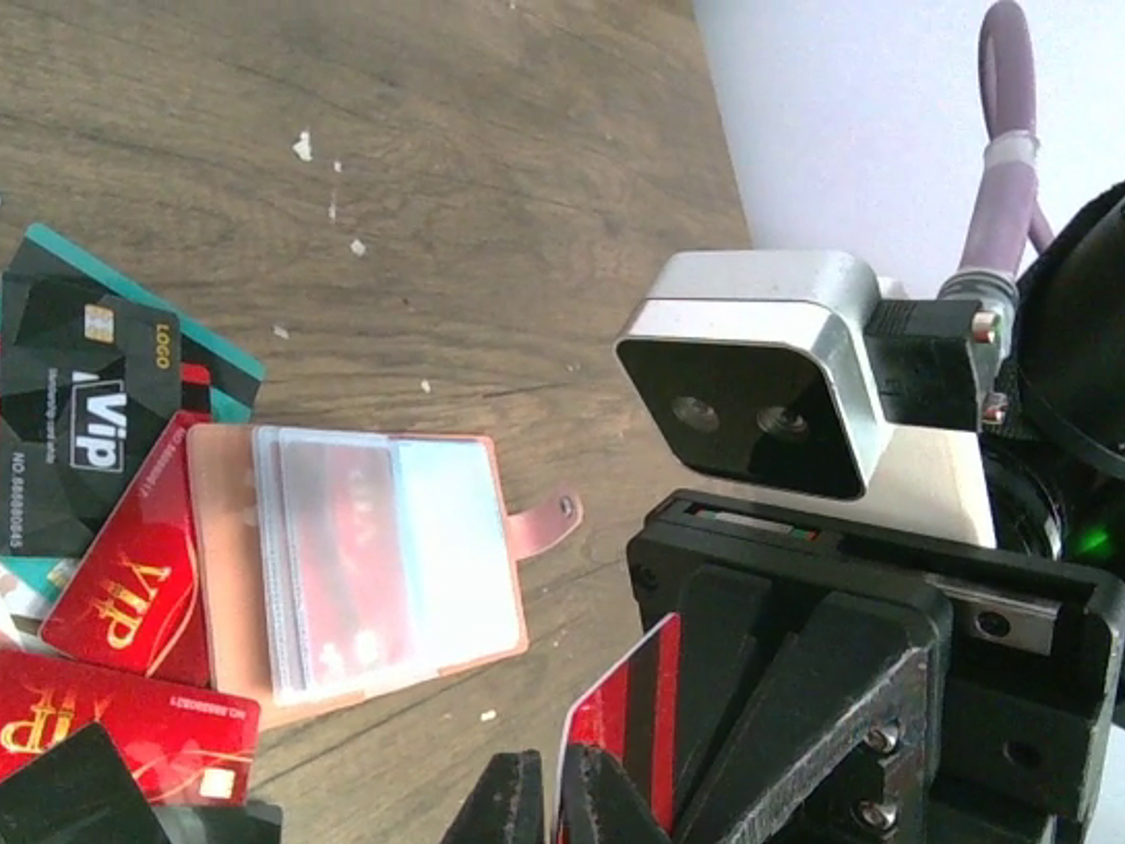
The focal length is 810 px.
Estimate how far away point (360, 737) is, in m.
0.309
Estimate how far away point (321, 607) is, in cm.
28.3
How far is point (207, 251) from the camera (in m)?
0.293
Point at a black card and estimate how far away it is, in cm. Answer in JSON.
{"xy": [87, 360], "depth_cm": 25.0}
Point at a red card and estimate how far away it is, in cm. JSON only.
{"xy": [183, 739], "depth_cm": 25.0}
